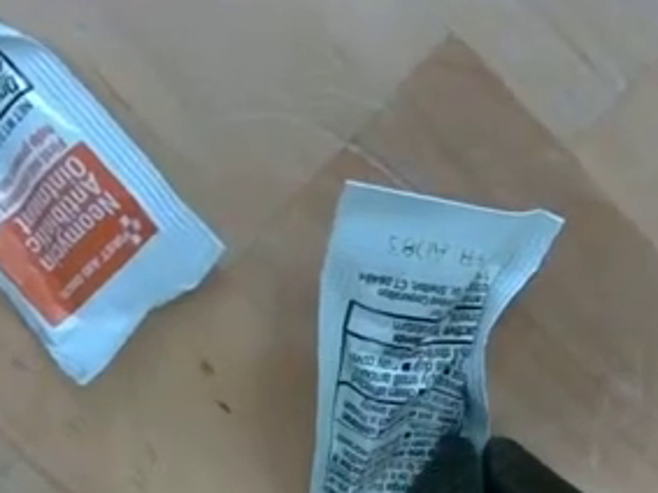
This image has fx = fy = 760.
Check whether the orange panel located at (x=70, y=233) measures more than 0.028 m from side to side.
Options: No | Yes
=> No
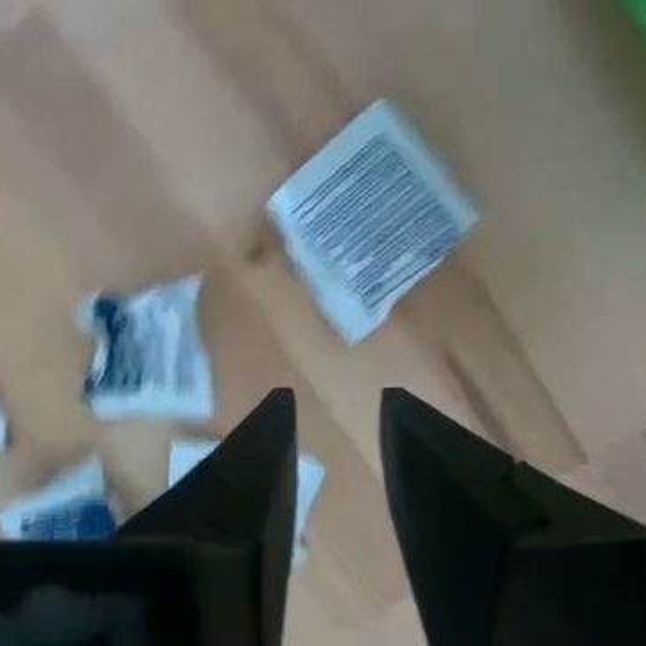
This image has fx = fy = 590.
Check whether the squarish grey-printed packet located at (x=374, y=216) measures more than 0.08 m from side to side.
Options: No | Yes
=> No
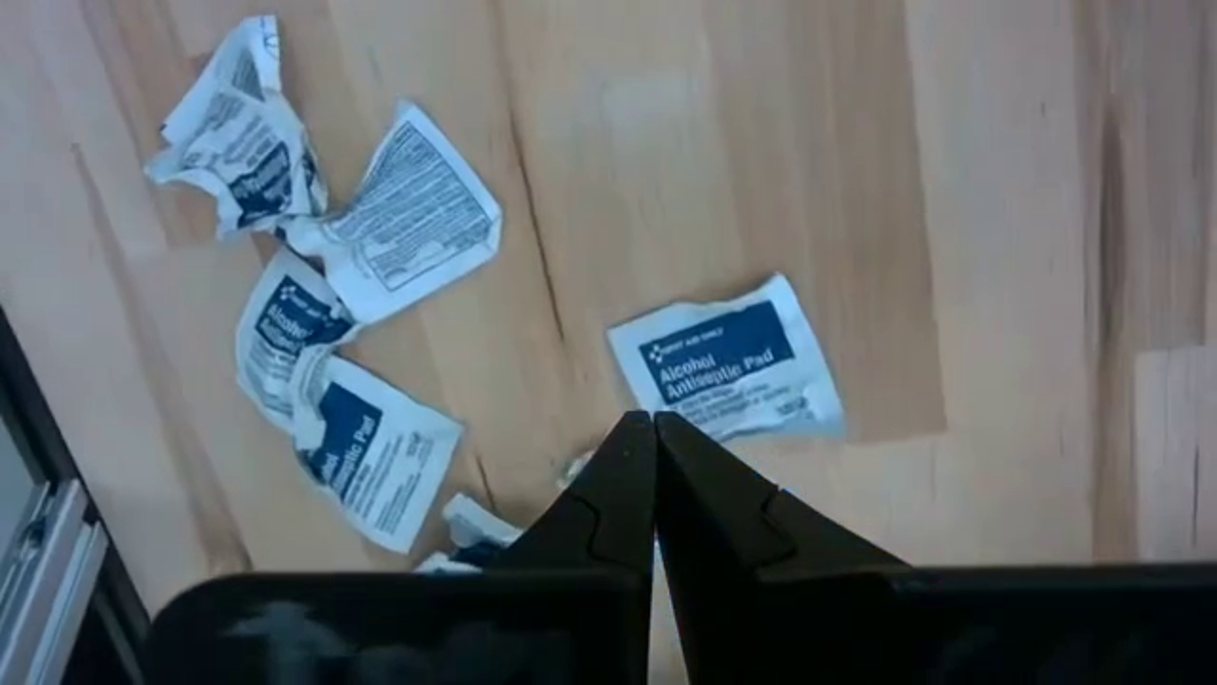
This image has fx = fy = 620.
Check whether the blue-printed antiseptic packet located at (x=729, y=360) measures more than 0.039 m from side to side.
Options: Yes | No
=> Yes
